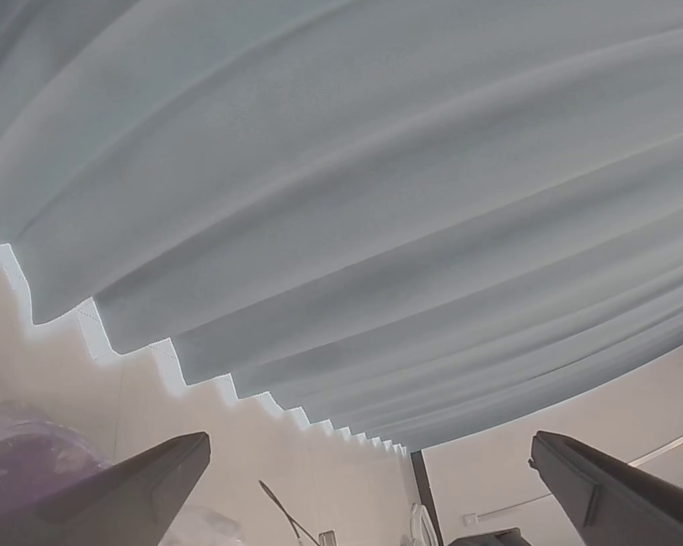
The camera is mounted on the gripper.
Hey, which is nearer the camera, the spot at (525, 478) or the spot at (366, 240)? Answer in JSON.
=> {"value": "spot at (366, 240)"}
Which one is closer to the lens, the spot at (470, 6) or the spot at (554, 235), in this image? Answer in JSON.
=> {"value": "spot at (470, 6)"}
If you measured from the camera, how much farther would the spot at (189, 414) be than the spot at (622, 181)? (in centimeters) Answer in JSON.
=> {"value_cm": 26.3}
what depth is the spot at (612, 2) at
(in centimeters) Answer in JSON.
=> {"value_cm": 23.4}
